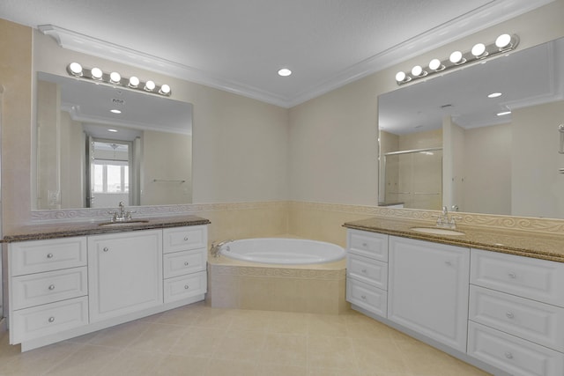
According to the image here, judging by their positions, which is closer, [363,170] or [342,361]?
[342,361]

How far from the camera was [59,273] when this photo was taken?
5.88 feet

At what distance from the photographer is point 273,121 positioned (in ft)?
12.0

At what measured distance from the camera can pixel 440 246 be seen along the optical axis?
1.71 m

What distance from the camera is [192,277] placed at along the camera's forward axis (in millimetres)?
2420

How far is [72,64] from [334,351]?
328 cm

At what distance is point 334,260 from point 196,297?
1.48 meters

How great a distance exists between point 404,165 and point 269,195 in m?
1.84

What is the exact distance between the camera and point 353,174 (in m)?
2.90

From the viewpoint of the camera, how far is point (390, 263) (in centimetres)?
201

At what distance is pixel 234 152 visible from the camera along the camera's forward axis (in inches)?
128

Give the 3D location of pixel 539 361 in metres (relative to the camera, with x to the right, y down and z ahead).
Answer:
(1.40, 0.94, 1.32)

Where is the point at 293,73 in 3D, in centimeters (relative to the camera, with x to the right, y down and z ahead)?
(13, -135, 287)

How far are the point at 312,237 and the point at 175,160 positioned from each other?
2016mm

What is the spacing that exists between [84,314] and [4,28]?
7.82 feet

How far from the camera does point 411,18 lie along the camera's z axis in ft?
6.34

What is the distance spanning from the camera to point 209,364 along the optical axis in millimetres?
1659

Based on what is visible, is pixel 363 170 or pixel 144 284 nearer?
pixel 144 284

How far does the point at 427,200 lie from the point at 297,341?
171 centimetres

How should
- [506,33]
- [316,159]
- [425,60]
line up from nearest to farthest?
[506,33], [425,60], [316,159]

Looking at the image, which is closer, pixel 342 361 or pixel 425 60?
pixel 342 361

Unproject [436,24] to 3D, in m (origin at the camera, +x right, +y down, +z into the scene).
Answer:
(1.28, -1.35, 2.01)

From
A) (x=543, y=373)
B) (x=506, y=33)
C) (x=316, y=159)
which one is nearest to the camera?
(x=543, y=373)
